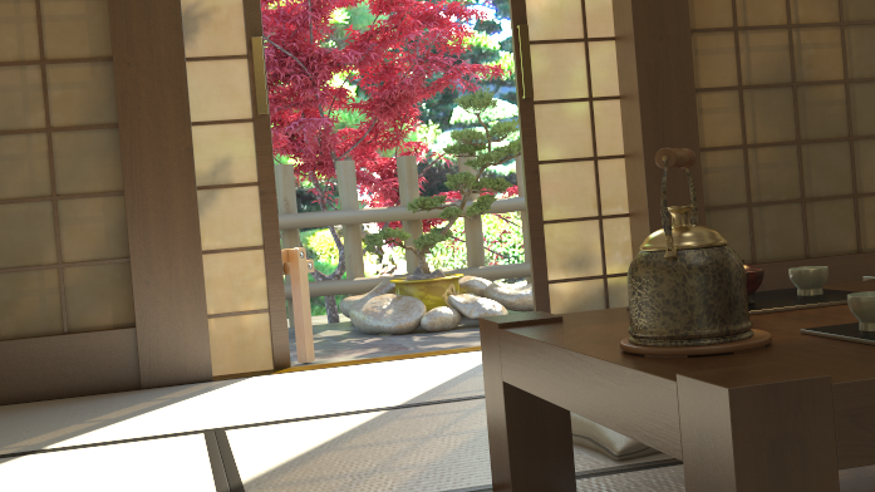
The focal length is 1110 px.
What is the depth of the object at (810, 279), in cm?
217.1
